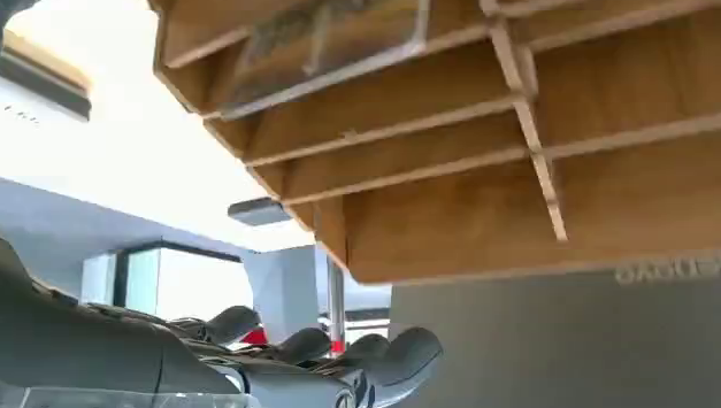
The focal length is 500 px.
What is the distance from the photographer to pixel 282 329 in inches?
61.15

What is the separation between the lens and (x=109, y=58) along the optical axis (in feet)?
0.949

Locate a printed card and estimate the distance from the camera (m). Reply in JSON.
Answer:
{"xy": [336, 28], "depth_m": 0.126}

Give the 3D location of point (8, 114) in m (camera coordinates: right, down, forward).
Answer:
(-0.214, -0.055, 0.285)

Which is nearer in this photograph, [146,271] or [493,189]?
[493,189]

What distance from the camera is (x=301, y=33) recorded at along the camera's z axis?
13.3 centimetres

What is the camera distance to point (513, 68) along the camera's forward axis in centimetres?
15.0

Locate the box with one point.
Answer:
[635, 144]

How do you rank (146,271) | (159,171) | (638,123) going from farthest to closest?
1. (146,271)
2. (159,171)
3. (638,123)

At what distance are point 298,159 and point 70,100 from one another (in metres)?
0.186

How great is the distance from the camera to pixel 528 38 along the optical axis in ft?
0.497

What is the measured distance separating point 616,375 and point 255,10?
27.6 cm

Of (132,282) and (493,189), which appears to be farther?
(132,282)

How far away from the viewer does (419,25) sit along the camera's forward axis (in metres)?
0.108

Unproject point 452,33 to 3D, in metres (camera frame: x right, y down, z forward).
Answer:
(0.026, -0.048, 0.144)

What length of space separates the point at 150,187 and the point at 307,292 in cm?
123.0

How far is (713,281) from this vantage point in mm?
301

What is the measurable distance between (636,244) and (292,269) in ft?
4.880

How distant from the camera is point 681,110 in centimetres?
15.9
